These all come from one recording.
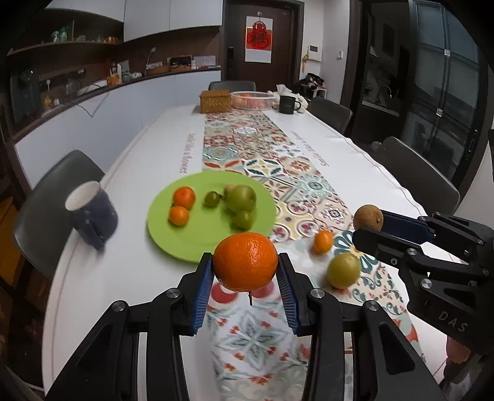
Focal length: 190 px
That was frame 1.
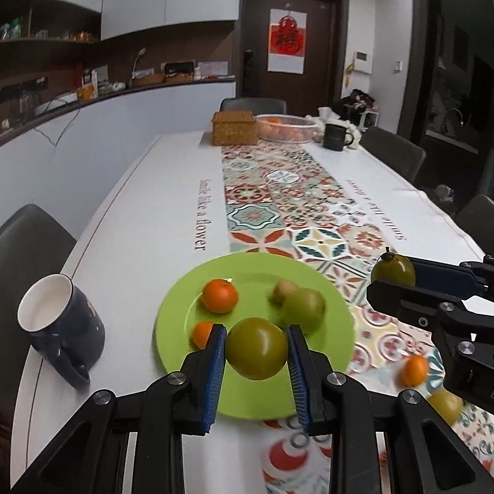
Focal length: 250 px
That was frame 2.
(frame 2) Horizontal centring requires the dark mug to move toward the right.
